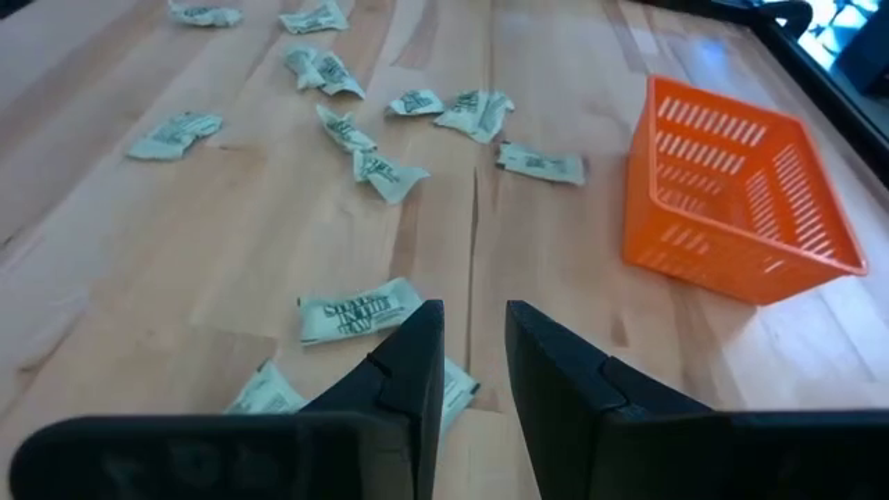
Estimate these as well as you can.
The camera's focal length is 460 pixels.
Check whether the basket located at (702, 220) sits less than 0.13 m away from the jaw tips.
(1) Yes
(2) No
2
